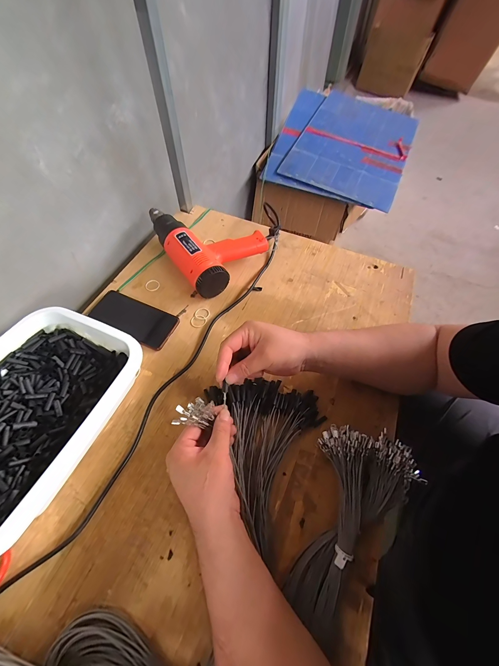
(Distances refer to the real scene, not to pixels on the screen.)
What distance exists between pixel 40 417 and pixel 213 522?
29.3 cm

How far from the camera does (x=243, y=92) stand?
1.028m

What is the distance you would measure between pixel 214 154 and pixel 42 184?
2.214 ft

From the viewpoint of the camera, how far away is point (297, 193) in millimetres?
1203

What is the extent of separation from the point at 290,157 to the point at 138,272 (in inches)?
44.09

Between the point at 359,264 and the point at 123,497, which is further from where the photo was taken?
the point at 359,264

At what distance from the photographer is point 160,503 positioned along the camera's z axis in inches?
14.10

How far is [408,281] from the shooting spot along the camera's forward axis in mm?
571

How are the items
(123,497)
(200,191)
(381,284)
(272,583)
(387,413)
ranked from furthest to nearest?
(200,191), (381,284), (387,413), (123,497), (272,583)

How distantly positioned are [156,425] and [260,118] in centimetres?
147.6

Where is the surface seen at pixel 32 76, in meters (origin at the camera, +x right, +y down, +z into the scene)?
(-0.316, -0.373, 0.379)

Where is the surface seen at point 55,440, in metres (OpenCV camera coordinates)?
(-0.258, 0.142, 0.345)

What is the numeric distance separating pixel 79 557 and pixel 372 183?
5.034 ft

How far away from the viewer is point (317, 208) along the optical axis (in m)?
1.225

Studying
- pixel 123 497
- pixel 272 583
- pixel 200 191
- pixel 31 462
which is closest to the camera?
pixel 272 583

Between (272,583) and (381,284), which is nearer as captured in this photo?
(272,583)

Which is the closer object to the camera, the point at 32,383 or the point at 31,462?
the point at 31,462

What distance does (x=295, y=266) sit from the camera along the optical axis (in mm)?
589

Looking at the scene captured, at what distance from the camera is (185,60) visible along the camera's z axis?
2.154 ft

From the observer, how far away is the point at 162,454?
39.1 centimetres

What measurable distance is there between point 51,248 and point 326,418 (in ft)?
1.889

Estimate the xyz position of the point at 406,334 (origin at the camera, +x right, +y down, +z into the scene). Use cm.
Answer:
(23.8, 0.3, 39.5)

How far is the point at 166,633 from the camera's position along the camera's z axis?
11.62 inches
